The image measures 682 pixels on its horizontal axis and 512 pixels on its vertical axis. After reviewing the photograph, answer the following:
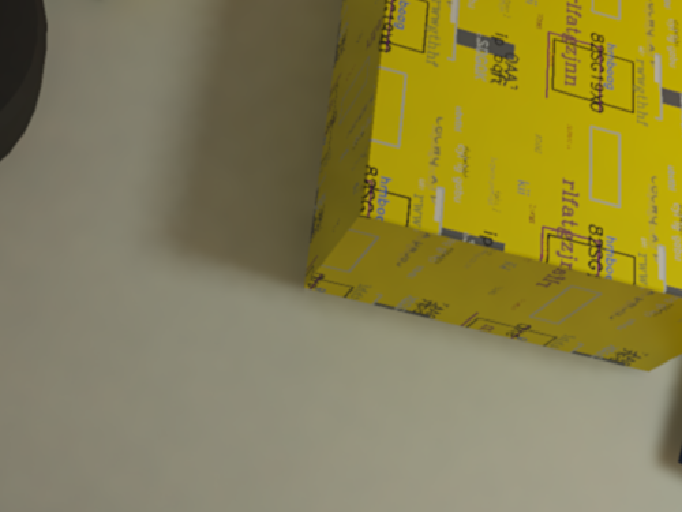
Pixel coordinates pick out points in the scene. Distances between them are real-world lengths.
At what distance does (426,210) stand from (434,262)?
1.05 inches

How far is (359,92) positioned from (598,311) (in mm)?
128

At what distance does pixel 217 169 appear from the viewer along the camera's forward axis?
460mm

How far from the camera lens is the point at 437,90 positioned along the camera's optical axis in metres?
0.42

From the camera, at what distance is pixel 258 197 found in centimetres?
46.1

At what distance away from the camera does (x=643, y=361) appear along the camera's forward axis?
47.8 centimetres

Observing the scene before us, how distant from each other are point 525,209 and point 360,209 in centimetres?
6.5

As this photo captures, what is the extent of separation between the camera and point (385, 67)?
420mm

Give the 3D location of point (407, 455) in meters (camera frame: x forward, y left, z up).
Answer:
(0.436, -0.026, -0.079)

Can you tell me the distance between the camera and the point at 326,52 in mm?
504

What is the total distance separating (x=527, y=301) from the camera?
0.44m

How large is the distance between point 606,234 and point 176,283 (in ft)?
0.55

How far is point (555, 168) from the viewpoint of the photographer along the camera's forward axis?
42.7 cm

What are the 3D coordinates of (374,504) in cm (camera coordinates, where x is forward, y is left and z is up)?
(42.3, -1.3, -9.6)

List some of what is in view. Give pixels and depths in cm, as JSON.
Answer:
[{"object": "box", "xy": [539, 146], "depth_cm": 42.8}]
